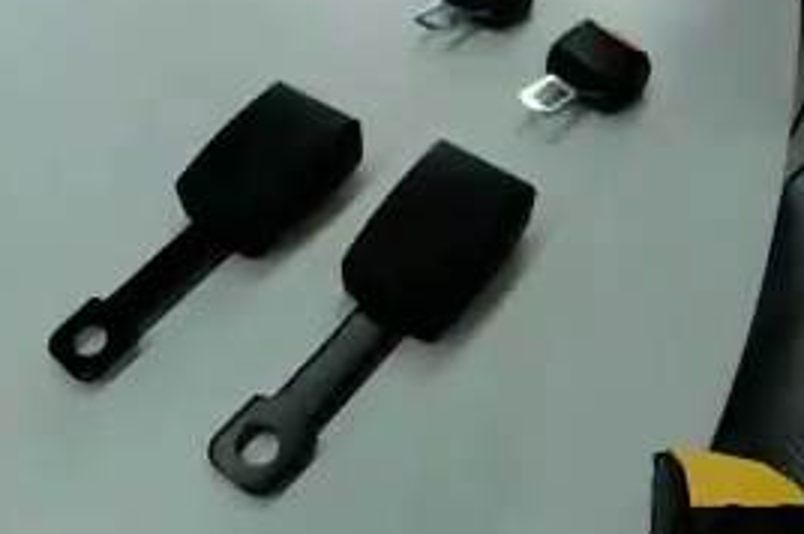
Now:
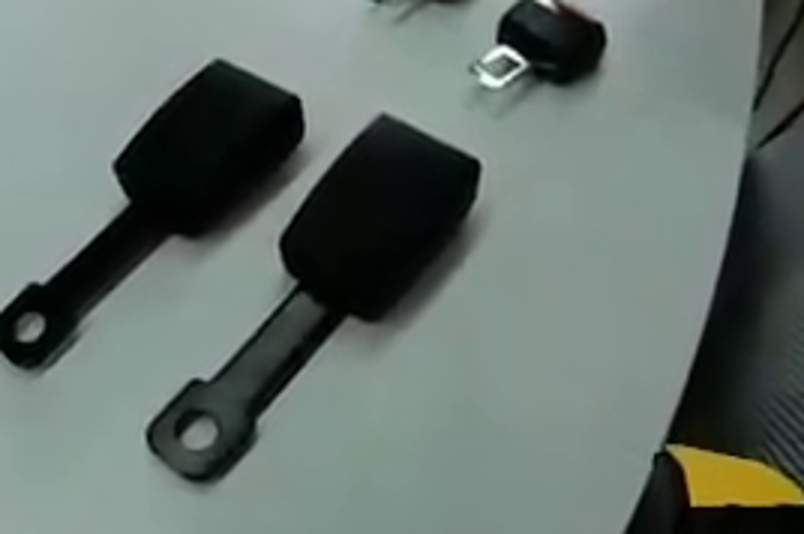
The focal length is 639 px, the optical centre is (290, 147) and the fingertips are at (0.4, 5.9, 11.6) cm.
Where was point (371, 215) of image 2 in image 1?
[430, 238]
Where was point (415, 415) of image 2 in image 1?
[470, 433]
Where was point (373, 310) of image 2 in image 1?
[431, 331]
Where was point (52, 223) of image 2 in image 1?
[106, 238]
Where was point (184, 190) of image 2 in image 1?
[245, 210]
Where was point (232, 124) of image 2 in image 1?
[293, 146]
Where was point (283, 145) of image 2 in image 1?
[342, 168]
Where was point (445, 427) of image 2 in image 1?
[499, 445]
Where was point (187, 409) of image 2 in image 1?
[249, 424]
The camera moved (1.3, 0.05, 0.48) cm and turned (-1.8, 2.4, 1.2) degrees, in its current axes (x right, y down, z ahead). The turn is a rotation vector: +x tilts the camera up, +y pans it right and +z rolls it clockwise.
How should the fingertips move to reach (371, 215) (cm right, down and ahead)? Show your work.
Same point in image 1: (430, 238)
Lens distortion: too large to triangulate
Depth ≈ 22.0 cm
Right of the camera = (x − centre x) × depth / focal length = (371 − 290) × 22.0 / 639 = 2.8 cm
Down from the camera = (y − centre y) × depth / focal length = (215 − 147) × 22.0 / 639 = 2.3 cm
From the fingertips = (right, down, depth) − fingertips = (2.8, 2.3, 22.0) − (0.4, 5.9, 11.6) = (2.4, -3.6, 10.4) cm
Is that point where the fingertips would close? no
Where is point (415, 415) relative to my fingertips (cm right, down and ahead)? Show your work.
Same point in image 1: (470, 433)
Lens distortion: too large to triangulate
Depth ≈ 19.7 cm
Right of the camera ≈ 4.2 cm
Down from the camera ≈ 8.9 cm
From the fingertips = (right, down, depth) − fingertips = (4.2, 8.9, 19.7) − (0.4, 5.9, 11.6) = (3.8, 3.0, 8.1) cm
Is that point where the fingertips would close? no
